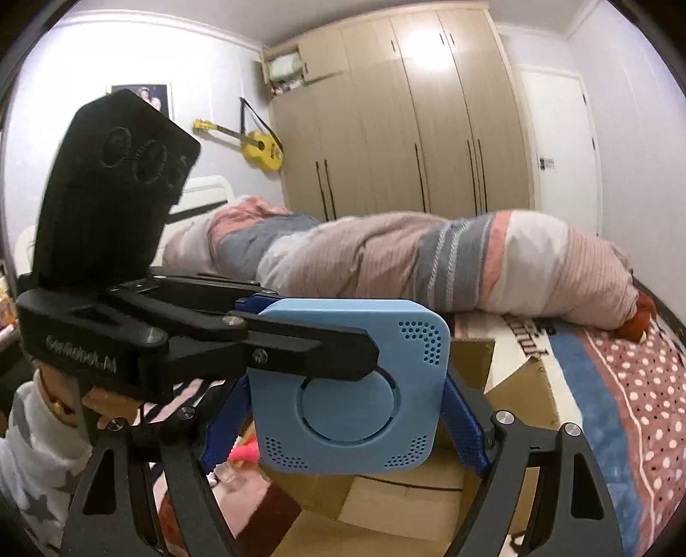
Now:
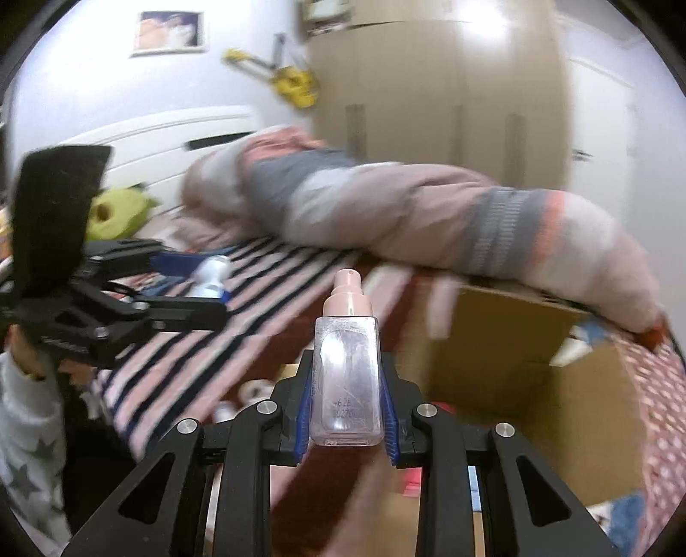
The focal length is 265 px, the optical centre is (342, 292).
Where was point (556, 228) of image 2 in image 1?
[502, 250]
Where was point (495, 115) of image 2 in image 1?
[452, 145]
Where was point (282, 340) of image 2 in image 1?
hidden
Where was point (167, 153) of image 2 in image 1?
hidden
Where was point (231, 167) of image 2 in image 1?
[203, 243]
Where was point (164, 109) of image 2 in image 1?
hidden
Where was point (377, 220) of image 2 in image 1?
[331, 278]
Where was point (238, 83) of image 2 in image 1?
[206, 153]
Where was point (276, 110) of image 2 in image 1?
[248, 175]
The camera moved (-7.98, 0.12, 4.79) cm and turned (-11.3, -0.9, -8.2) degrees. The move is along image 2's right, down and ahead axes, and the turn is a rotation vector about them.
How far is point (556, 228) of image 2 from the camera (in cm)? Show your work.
Same point in image 1: (502, 250)
Lens distortion: too large to triangulate
Depth by eye ≈ 37.2 cm
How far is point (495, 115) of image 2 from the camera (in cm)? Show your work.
Same point in image 1: (452, 145)
Lens distortion: too large to triangulate
Depth by eye ≈ 134.1 cm
